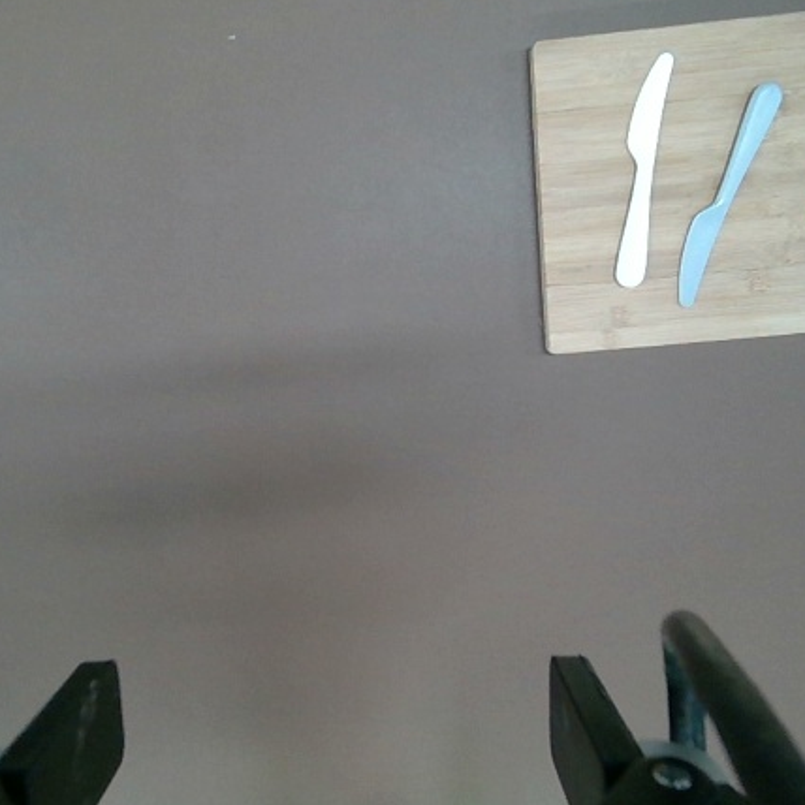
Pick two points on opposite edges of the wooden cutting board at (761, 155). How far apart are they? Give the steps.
Actual size ≈ 23.8 cm
Opposite edges: (750, 18), (777, 333)
Size in the image = √((777 - 750)² + (333 - 18)²) = 316 px
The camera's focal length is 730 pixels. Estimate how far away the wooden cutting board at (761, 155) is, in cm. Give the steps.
Distance from the camera = focal length · actual size / size in the image = 730 · 23.8 / 316 = 55.0 cm
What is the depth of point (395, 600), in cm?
64.7
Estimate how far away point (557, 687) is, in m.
0.141
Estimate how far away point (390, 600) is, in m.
0.647
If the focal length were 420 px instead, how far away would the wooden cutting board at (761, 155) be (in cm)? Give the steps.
Distance from the camera = focal length · actual size / size in the image = 420 · 23.8 / 316 = 31.6 cm
